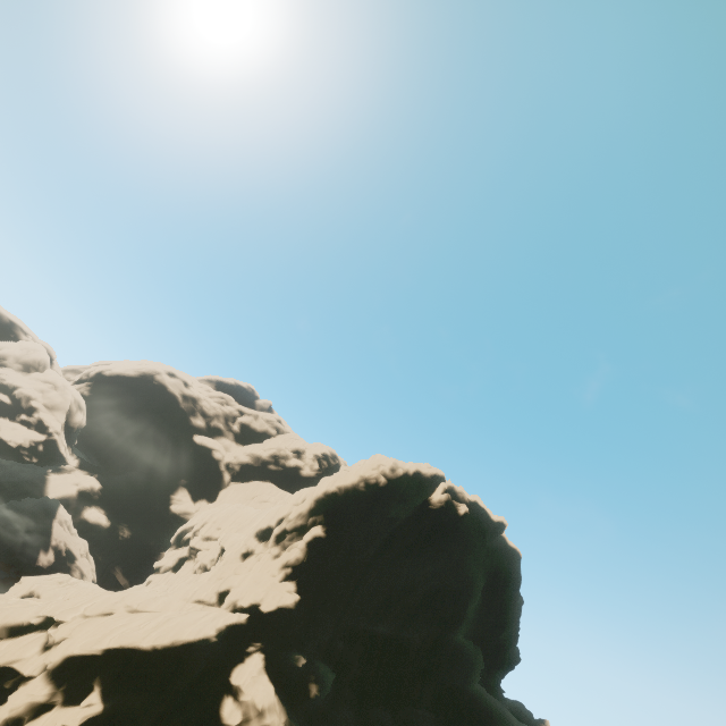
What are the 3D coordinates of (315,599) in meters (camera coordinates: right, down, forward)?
(-4.24, 21.30, 32.69)

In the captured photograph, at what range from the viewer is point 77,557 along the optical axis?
61.5 m

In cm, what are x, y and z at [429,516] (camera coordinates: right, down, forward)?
(674, 1560, 3684)

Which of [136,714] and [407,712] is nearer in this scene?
[136,714]

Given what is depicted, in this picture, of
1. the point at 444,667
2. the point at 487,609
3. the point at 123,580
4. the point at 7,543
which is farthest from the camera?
the point at 123,580

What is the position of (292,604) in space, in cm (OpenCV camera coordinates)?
(-596, 2026, 3052)

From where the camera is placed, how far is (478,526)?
41.3 meters

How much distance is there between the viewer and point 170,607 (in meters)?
29.3

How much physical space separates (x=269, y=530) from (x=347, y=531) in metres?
9.37

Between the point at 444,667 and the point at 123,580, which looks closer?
the point at 444,667

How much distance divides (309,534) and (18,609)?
23.5 m

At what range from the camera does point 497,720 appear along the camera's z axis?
115 feet

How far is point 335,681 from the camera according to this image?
102 ft

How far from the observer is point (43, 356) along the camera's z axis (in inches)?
3113

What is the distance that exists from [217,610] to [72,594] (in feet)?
45.0

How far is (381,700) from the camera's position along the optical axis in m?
31.4

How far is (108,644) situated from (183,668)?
16.2 ft

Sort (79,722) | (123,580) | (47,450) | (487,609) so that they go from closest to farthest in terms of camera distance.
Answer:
1. (79,722)
2. (487,609)
3. (47,450)
4. (123,580)

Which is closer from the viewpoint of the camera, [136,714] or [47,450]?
[136,714]

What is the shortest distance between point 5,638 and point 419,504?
116 feet

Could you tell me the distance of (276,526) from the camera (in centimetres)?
3878

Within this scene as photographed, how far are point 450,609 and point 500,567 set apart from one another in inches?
509

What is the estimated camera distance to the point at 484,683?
1604 inches
